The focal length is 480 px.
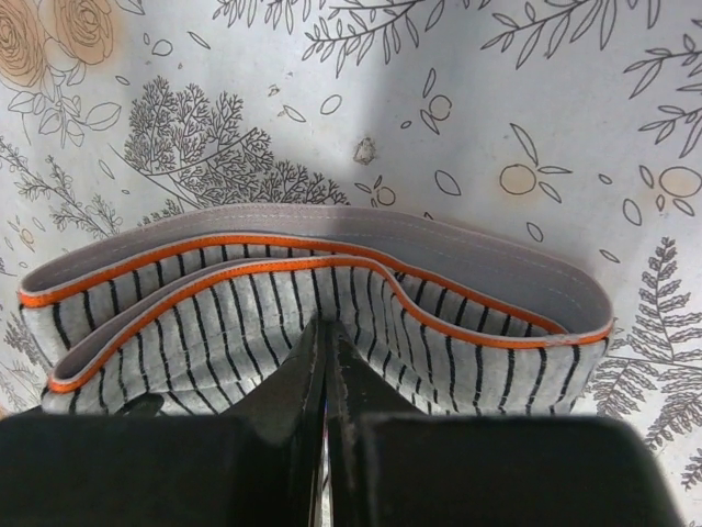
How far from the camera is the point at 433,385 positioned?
124mm

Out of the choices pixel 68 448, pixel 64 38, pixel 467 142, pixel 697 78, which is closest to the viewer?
pixel 68 448

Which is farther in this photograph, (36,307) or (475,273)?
(475,273)

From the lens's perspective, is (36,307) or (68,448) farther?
(36,307)

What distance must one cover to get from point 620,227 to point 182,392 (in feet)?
0.40

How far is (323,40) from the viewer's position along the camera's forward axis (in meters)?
0.12

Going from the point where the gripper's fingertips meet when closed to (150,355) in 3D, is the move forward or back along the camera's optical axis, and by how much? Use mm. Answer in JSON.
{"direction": "back", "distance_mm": 32}

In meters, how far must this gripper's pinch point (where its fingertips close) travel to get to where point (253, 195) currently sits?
0.05

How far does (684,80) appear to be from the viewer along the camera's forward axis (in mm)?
99

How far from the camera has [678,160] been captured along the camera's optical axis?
0.11 m

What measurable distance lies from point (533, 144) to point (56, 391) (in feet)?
0.40

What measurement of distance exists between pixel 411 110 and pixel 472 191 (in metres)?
0.03

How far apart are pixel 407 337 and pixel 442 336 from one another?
1.2 centimetres

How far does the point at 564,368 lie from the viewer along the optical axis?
11.1 cm

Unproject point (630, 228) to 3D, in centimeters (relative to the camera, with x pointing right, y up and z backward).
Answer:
(6.6, 0.8, -11.5)

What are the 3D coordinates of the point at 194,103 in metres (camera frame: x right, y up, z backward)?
(-0.050, 0.051, -0.149)

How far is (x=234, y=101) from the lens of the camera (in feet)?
0.47

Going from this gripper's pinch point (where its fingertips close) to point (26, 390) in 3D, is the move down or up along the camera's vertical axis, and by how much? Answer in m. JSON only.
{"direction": "down", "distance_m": 0.061}

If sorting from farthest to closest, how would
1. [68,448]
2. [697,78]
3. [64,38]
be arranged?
[64,38], [697,78], [68,448]

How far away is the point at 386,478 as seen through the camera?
0.03 meters

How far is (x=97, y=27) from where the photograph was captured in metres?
0.15

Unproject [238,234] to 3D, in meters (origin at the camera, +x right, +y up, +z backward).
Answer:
(-0.031, 0.008, -0.131)

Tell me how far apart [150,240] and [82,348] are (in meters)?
0.03

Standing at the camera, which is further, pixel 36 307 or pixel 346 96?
pixel 346 96

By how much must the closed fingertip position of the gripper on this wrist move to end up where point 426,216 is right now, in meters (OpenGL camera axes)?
(0.029, 0.033, 0.015)

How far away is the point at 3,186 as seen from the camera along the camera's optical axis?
20.8 centimetres

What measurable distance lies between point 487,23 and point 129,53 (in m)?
0.11
